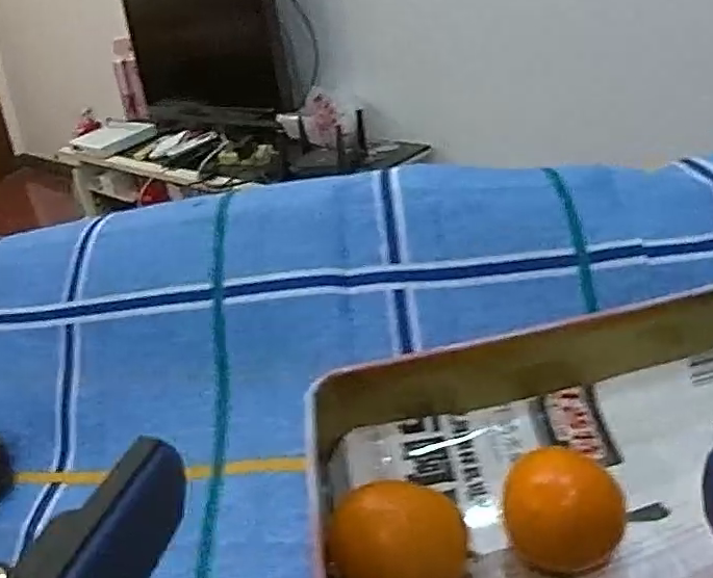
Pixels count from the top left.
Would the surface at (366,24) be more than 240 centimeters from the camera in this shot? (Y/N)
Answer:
N
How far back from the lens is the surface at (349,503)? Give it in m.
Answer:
About 0.172 meters.
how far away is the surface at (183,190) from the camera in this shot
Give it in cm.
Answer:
Roughly 179.1 centimeters.
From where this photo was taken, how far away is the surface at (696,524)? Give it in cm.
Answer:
The surface at (696,524) sits about 17.0 centimeters away.
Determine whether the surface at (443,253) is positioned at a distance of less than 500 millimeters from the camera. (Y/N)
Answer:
Y
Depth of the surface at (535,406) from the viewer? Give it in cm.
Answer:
I'd estimate 22.2 centimeters.
